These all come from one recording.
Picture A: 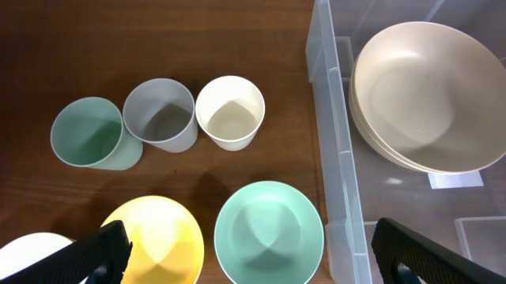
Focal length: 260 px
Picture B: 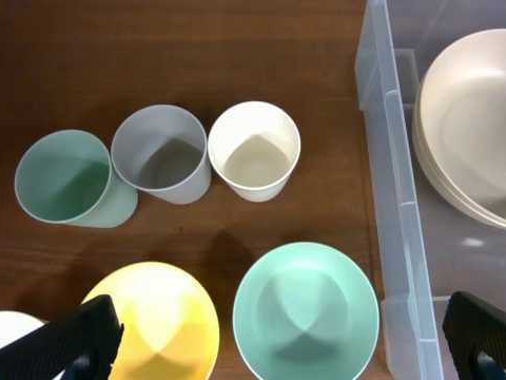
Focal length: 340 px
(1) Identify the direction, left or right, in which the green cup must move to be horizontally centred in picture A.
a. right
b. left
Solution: a
